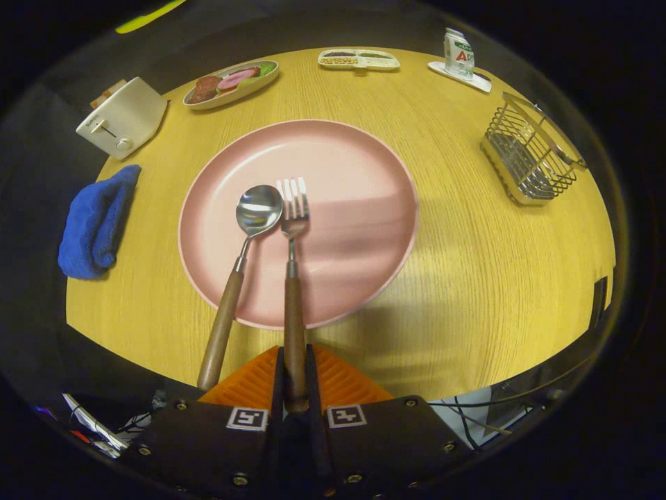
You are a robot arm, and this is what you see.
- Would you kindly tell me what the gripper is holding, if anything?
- The fork's wooden handle
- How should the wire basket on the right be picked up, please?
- Gently, by its handle, keeping it level
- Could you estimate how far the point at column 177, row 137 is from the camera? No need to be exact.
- Approx. 24 centimeters
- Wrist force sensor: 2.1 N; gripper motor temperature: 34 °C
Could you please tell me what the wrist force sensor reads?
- 2.1 N
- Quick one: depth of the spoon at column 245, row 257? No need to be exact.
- Approx. 16 centimeters
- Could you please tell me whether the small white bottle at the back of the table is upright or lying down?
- The small white bottle is standing upright.
